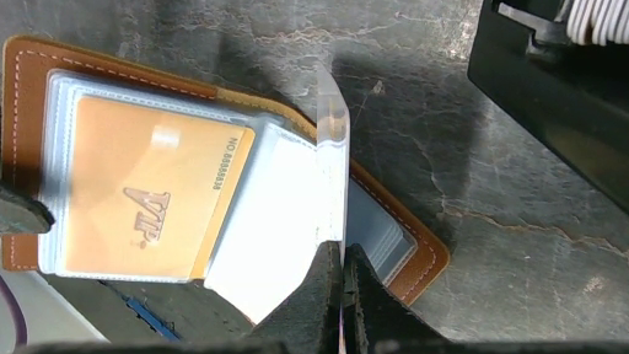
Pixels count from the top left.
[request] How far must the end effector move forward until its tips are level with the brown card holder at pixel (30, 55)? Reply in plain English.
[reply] Projected onto the approach axis, the distance from the fingertips to the brown card holder at pixel (30, 55) comes to 0.034 meters.
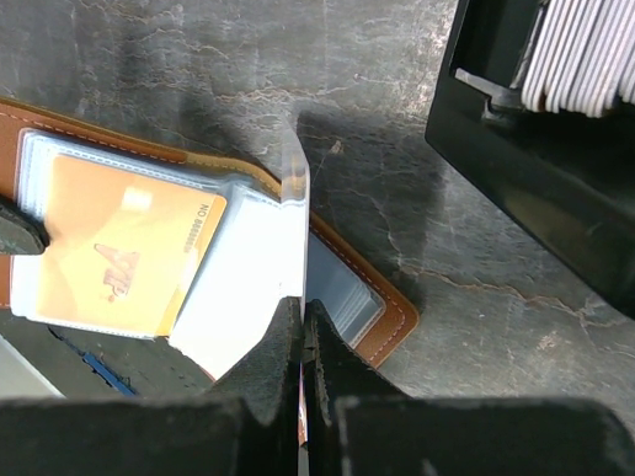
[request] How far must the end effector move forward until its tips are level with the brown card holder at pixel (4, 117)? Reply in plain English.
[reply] Projected onto the approach axis, the distance from the fingertips to the brown card holder at pixel (4, 117) comes to 0.034 meters.
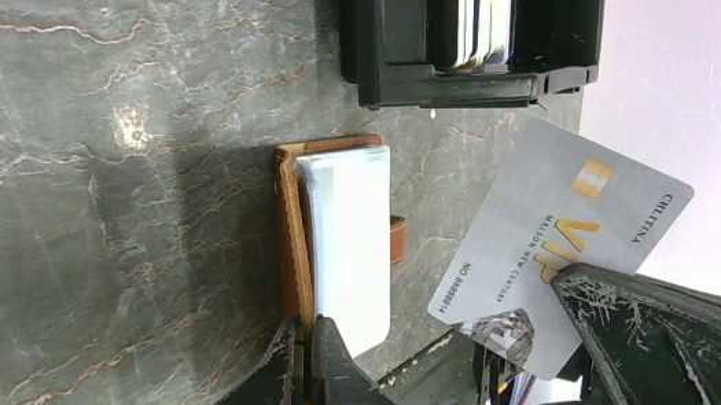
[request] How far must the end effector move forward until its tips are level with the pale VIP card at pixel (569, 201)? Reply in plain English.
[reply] Projected onto the approach axis, the distance from the fingertips to the pale VIP card at pixel (569, 201) comes to 0.048 meters.
